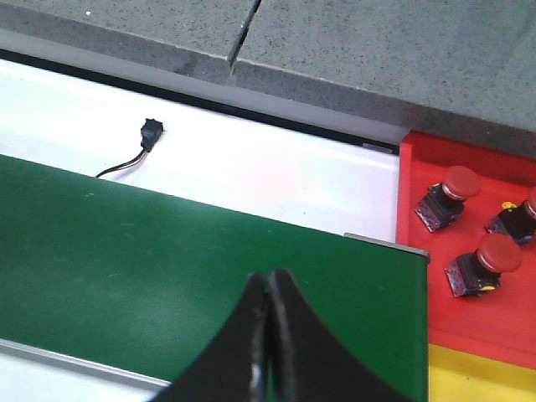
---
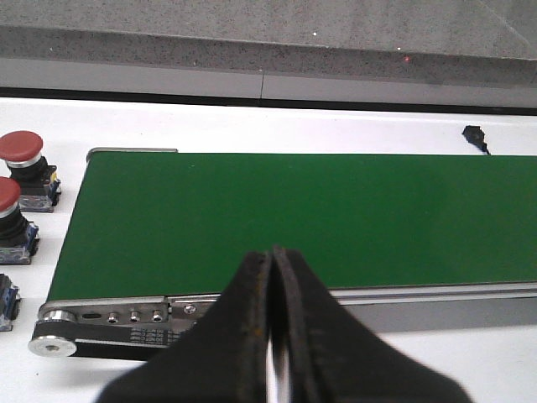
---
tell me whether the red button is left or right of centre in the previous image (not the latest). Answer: right
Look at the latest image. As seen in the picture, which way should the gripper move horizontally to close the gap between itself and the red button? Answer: left
